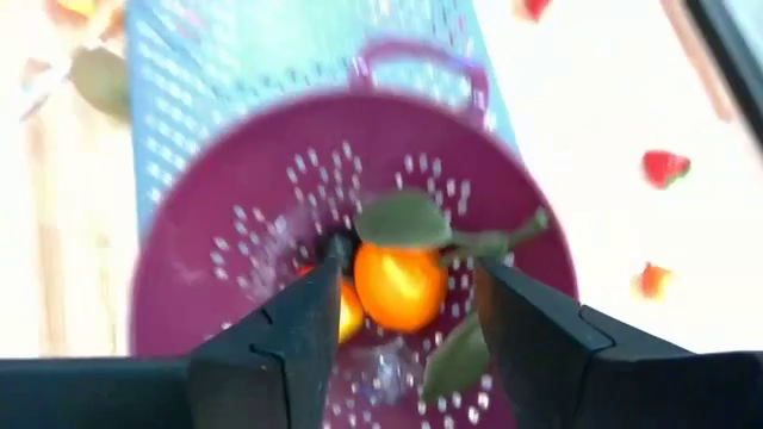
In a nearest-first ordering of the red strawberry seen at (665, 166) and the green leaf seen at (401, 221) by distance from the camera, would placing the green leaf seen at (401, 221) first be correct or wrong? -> correct
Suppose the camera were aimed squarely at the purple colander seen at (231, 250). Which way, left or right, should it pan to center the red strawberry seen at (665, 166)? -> right
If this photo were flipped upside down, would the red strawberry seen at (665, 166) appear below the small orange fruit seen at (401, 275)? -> yes
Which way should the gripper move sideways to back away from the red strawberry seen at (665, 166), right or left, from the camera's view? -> left
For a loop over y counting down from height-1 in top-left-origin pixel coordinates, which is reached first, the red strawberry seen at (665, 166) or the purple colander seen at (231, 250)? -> the purple colander
